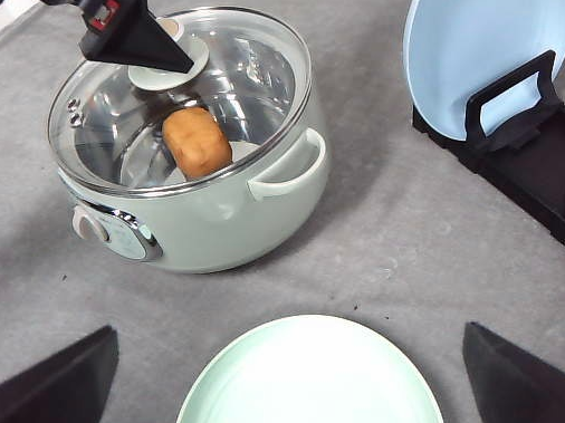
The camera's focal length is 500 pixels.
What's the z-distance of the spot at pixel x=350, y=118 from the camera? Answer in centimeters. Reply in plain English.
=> Along the camera's viewing axis, the spot at pixel x=350, y=118 is 59.0 centimetres out.
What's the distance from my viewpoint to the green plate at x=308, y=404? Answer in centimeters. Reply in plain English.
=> The green plate at x=308, y=404 appears at a camera distance of 39.5 centimetres.
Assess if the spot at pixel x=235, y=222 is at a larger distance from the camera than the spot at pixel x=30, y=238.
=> no
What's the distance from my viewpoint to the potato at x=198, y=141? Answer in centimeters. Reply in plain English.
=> From the viewpoint of this photo, the potato at x=198, y=141 is 47.5 centimetres away.
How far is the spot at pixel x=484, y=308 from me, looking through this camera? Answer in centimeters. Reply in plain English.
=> Relative to the camera, the spot at pixel x=484, y=308 sits at a depth of 42.3 centimetres.
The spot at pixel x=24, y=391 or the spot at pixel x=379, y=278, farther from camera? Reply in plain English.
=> Of the spot at pixel x=24, y=391 and the spot at pixel x=379, y=278, the one with the larger depth is the spot at pixel x=379, y=278.
